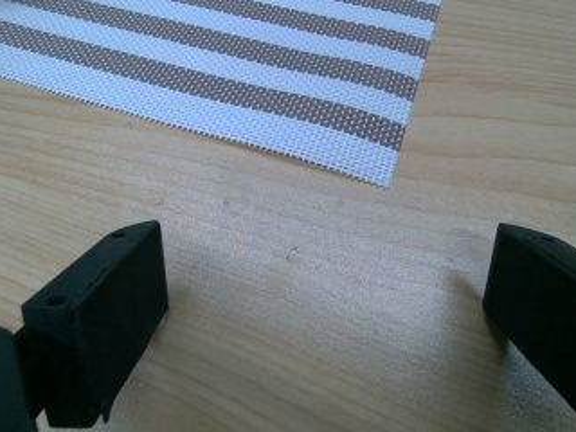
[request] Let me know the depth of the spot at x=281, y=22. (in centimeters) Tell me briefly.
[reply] The spot at x=281, y=22 has a depth from the camera of 15.4 centimeters.
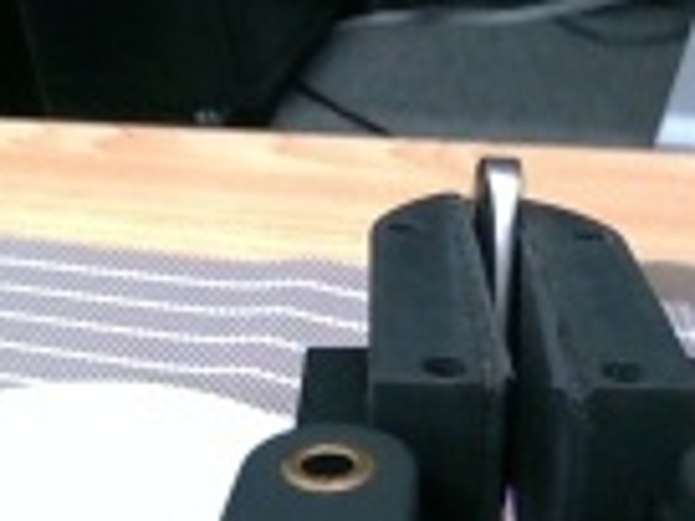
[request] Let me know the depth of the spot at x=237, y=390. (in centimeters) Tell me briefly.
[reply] The spot at x=237, y=390 has a depth from the camera of 30.6 centimeters.
